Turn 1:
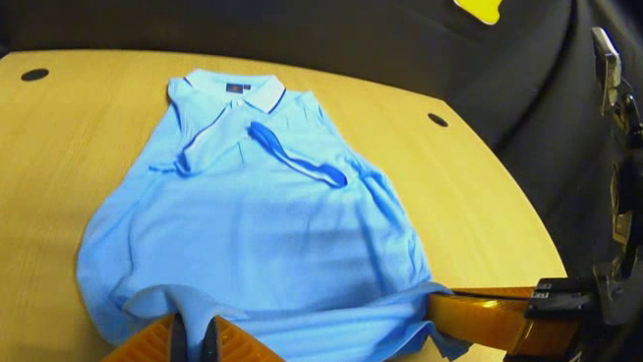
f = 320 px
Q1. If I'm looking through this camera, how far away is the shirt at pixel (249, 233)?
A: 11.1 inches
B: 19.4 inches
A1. A

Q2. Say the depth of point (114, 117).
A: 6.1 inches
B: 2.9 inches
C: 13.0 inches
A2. C

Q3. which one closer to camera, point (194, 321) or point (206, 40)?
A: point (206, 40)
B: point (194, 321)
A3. B

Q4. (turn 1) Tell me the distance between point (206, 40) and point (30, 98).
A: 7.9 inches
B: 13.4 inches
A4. B

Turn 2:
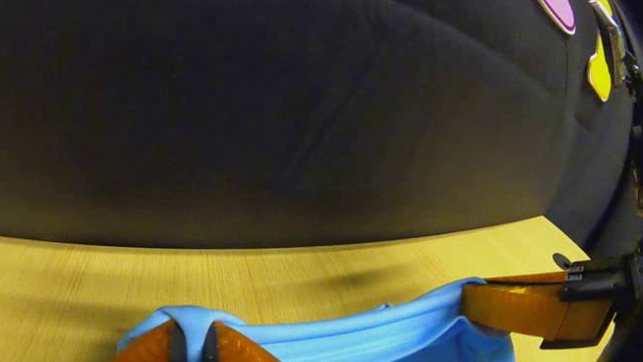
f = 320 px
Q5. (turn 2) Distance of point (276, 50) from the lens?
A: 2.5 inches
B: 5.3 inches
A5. B

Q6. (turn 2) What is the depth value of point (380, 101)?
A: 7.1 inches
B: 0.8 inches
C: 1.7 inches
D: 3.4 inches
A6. A

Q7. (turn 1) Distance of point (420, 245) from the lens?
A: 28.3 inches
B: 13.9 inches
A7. B

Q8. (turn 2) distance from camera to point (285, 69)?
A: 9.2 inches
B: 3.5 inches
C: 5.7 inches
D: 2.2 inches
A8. C

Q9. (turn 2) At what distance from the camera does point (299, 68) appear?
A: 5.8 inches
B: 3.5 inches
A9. A

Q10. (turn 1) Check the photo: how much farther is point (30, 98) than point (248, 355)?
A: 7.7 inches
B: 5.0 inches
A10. A

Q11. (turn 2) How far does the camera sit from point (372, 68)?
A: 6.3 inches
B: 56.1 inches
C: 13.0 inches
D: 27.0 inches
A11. A

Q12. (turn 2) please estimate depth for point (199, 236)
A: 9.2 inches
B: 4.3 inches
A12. A

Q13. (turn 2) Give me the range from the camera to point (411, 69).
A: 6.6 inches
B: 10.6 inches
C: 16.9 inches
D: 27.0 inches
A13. A

